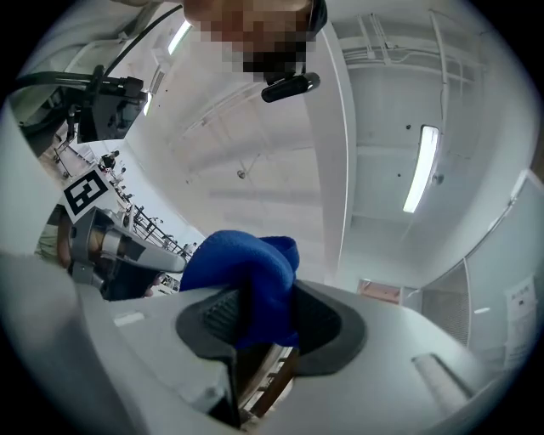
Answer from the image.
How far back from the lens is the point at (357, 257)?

253.4 cm

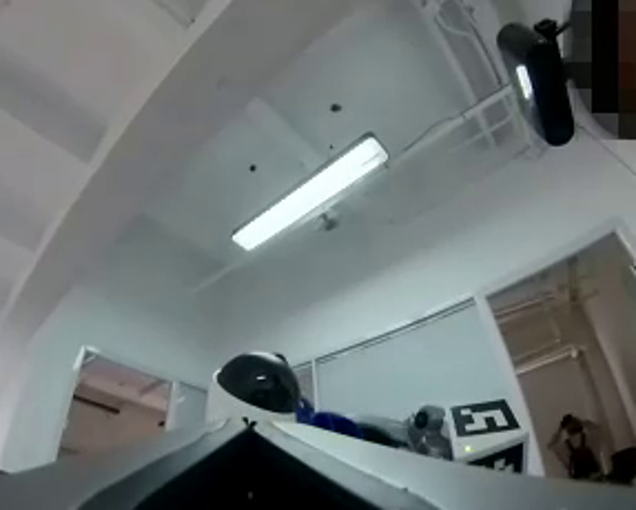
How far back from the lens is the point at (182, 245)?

366.3 cm

